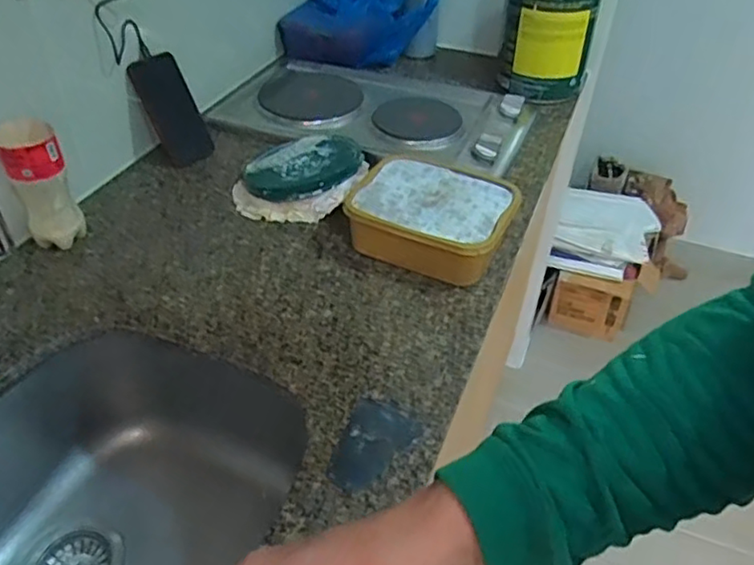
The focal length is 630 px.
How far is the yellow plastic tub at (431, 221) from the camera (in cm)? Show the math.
Opposite edges: (350, 190), (501, 242)
Physical size: about 21.0 cm
Size in the image = sqrt((501 - 350)^2 + (242 - 190)^2) = 160 px
Depth = focal length * physical size / size in the image = 630 * 21.0 / 160 = 82.7 cm
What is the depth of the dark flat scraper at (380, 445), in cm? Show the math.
Opposite edges: (399, 406), (330, 479)
Physical size: about 9.6 cm
Size in the image = sqrt((399 - 330)^2 + (479 - 406)^2) = 100 px
Depth = focal length * physical size / size in the image = 630 * 9.6 / 100 = 60.5 cm
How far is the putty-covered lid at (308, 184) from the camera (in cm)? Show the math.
Opposite edges: (241, 175), (364, 175)
Physical size: about 18.0 cm
Size in the image = 364 - 241 = 123 px
Depth = focal length * physical size / size in the image = 630 * 18.0 / 123 = 92.2 cm
